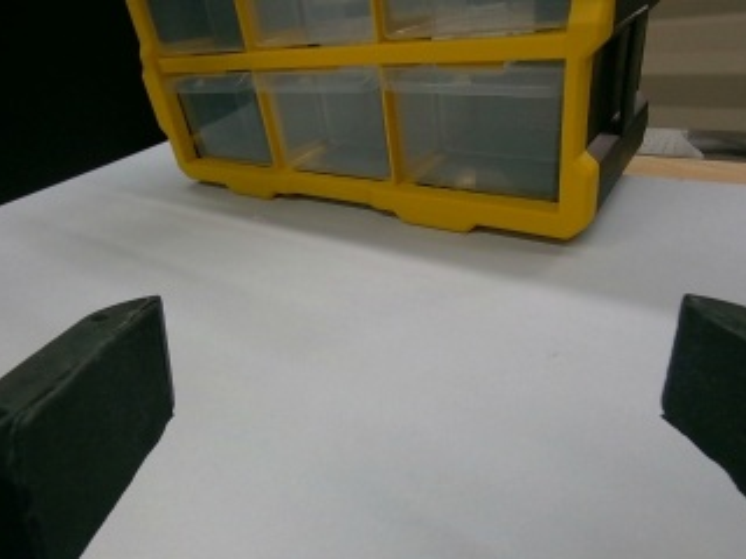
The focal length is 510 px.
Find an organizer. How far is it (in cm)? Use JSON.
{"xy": [446, 110], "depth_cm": 31.4}
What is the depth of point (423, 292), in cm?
28.6
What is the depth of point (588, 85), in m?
0.261
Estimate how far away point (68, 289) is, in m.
0.355
